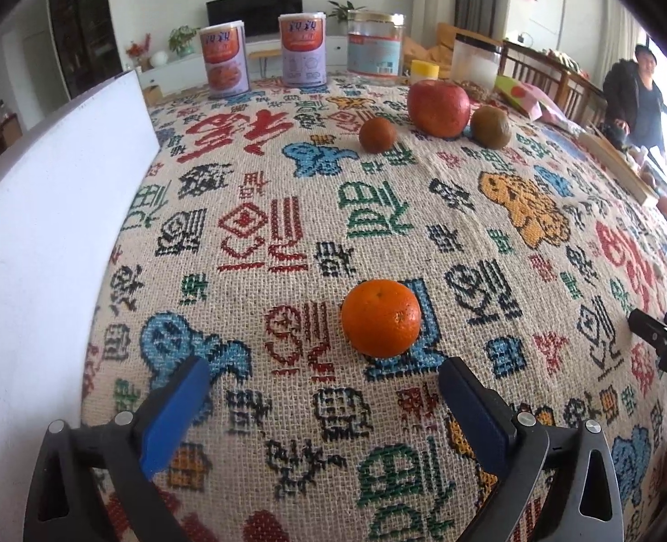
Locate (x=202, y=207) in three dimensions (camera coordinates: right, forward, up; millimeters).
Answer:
(-89, 173, 44)

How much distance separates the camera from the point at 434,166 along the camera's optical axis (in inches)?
8.00

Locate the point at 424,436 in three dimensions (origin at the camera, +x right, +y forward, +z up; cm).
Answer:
(3.7, 9.3, -6.6)

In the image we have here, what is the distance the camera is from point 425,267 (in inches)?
5.68

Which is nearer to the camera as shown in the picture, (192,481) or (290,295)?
(192,481)

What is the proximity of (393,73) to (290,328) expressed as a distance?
1.340 feet

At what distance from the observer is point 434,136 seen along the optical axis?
0.802ft

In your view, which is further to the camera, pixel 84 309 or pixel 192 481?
pixel 84 309

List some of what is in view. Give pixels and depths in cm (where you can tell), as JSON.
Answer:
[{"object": "white board", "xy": [46, 235]}, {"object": "red apple", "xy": [438, 109], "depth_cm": 21.4}, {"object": "orange", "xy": [381, 318], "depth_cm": 10.0}, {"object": "brown kiwi", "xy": [490, 127], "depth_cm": 22.4}, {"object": "clear jar", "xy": [376, 43]}, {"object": "small yellow-lidded pot", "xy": [424, 70], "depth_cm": 34.0}]

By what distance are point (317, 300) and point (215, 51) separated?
0.38 m

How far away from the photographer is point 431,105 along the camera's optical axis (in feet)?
0.70

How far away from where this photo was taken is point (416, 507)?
75 millimetres

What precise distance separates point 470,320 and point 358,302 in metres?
0.06

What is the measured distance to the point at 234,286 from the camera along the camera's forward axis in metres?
0.13

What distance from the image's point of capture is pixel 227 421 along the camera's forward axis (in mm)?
95

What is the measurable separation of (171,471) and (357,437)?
8.0cm

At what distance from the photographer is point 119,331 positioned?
0.12 m

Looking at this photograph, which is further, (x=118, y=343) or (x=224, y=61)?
(x=224, y=61)
